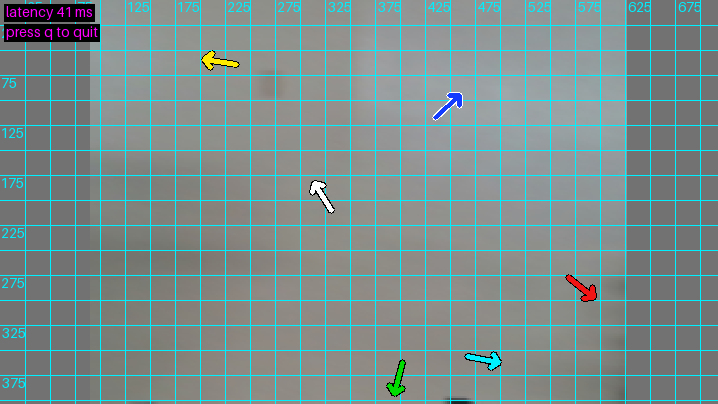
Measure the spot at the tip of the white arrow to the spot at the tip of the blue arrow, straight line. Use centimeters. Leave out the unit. 19.8
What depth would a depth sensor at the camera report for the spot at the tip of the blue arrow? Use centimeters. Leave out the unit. 57.8
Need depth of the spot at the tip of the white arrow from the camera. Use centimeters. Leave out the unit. 58.1
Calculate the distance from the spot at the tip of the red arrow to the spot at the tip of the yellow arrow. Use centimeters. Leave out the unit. 55.7
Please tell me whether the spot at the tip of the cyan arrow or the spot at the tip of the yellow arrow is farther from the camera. spot at the tip of the cyan arrow
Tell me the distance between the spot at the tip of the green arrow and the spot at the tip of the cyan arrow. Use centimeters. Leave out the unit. 14.1
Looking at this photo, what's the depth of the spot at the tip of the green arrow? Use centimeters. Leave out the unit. 63.0
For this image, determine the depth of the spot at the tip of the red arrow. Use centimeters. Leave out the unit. 63.0
